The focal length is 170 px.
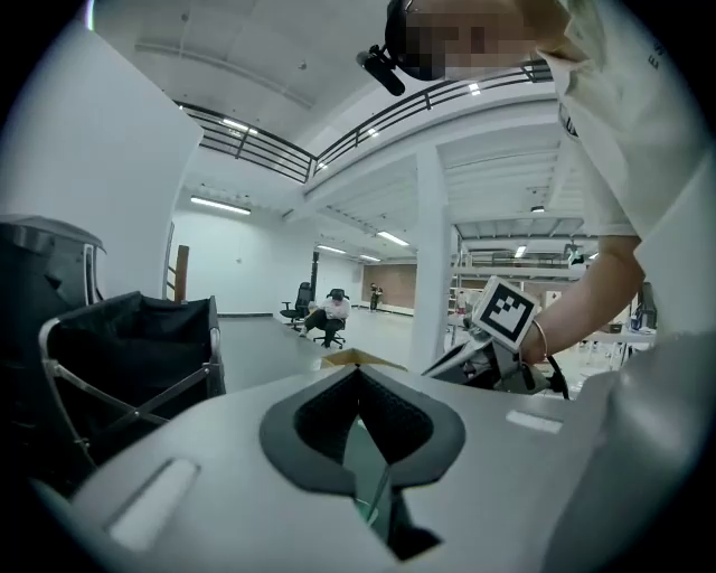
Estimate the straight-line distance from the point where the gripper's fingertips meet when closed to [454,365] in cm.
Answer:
14.4

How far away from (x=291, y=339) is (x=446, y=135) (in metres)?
3.331

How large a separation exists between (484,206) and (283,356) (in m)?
4.062

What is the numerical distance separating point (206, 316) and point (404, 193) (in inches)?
121.46

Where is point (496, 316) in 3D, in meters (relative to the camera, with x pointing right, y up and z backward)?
(0.155, -0.037, -0.157)

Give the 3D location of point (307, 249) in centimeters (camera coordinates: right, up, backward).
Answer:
(-137.3, 92.5, -442.0)

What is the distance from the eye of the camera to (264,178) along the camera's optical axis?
245.2cm

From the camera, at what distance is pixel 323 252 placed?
5761 mm

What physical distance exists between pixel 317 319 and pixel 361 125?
351.7 cm

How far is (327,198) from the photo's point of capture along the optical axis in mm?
2653

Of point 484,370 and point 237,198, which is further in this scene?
point 237,198

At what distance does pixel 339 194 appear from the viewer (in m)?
2.485

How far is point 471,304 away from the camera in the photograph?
138.1cm

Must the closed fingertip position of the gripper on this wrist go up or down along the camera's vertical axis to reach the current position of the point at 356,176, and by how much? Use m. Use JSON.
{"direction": "up", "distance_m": 1.478}

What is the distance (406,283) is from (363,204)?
3205 mm

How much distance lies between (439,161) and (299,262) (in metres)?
3.787

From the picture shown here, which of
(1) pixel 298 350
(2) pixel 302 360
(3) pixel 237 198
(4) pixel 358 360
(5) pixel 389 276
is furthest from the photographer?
(5) pixel 389 276

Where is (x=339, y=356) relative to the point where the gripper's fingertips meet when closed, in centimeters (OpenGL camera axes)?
(-17.9, -63.0, -138.4)

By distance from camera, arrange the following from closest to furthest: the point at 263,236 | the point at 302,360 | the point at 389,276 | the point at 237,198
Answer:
the point at 302,360, the point at 237,198, the point at 263,236, the point at 389,276

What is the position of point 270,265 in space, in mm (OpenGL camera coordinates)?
(-2072, 410, -3727)

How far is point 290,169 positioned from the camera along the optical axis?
2816 millimetres

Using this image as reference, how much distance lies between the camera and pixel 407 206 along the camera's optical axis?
3.133 meters

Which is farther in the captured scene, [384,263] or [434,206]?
[384,263]

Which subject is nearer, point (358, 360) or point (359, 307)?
point (358, 360)

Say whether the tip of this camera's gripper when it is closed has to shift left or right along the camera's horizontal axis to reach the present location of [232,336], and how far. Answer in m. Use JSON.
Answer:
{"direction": "left", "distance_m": 1.915}

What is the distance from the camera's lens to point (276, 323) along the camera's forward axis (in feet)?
10.978

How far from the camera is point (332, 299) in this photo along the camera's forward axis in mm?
3123
